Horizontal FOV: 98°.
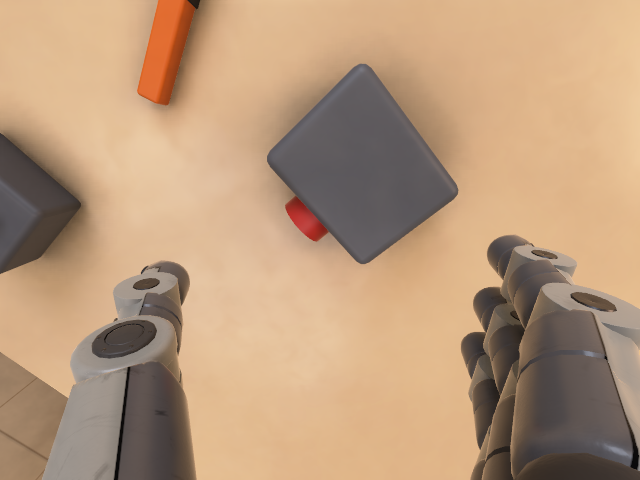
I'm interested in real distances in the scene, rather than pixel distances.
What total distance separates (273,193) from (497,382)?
0.686 ft

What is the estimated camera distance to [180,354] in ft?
1.065

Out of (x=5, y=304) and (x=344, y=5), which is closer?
(x=344, y=5)

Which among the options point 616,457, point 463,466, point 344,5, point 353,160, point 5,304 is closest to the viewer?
point 616,457

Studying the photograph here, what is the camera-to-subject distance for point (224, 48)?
21.7 cm

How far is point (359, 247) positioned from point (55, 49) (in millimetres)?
290

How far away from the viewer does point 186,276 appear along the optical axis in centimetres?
15.4

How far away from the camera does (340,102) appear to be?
171 millimetres

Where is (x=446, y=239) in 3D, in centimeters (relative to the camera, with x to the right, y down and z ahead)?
(11.9, 0.0, 26.0)

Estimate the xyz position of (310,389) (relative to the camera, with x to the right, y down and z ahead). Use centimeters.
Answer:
(-1.1, 18.0, 33.3)

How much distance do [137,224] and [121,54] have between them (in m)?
0.144

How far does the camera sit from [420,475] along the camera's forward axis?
1.231 feet

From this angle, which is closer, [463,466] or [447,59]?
[447,59]

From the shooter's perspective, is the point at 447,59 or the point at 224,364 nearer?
the point at 447,59

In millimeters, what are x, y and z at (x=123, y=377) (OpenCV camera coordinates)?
(-54, 38, 76)

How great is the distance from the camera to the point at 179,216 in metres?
0.266

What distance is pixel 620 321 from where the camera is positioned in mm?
69

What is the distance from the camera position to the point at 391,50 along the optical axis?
0.694 ft

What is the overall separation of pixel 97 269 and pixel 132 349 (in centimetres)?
27.0

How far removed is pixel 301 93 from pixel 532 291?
20.8cm

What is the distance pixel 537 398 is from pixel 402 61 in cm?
23.4

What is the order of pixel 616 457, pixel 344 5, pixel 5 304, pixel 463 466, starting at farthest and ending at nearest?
1. pixel 463 466
2. pixel 5 304
3. pixel 344 5
4. pixel 616 457

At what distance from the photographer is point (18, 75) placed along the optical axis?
23.1 centimetres
